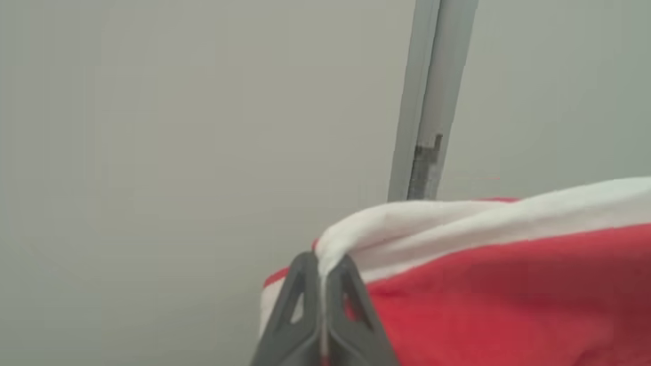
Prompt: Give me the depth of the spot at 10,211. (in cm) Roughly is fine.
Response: 34 cm

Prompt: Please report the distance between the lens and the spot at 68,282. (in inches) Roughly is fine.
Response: 15 in

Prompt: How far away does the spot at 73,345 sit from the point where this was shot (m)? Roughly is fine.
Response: 0.40 m

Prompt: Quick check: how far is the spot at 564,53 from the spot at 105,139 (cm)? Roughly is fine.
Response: 50 cm

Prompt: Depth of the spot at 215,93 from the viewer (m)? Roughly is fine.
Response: 0.38 m

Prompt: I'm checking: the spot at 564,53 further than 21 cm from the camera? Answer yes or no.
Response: yes

